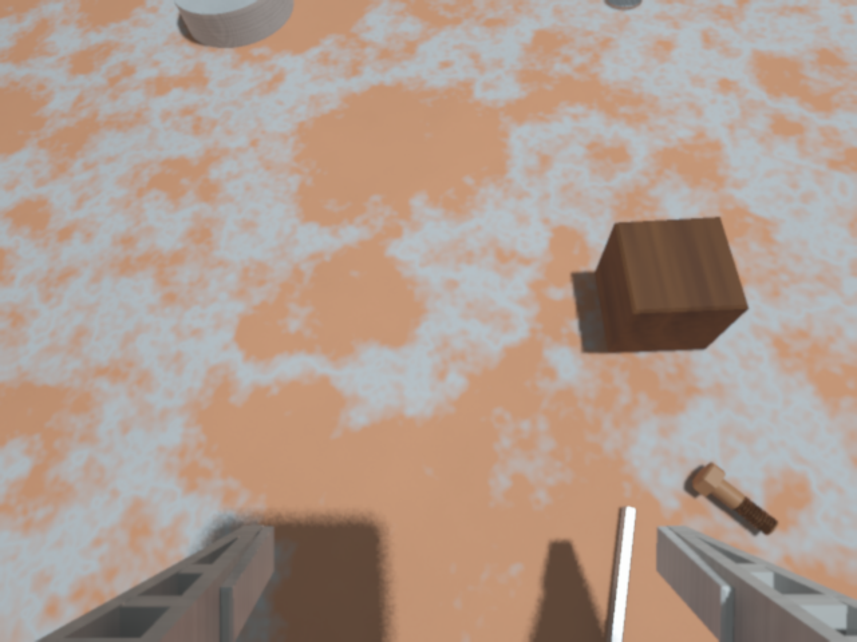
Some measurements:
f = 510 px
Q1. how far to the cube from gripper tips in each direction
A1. Right 6.6 cm, then up 5.8 cm, then forward 4.9 cm.

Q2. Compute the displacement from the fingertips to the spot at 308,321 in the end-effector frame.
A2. Left 5.3 cm, then up 4.5 cm, then forward 9.4 cm.

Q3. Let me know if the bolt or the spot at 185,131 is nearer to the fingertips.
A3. The bolt.

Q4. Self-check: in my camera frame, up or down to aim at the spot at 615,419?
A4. Up.

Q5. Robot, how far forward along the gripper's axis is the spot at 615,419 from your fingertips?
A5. 6.5 cm.

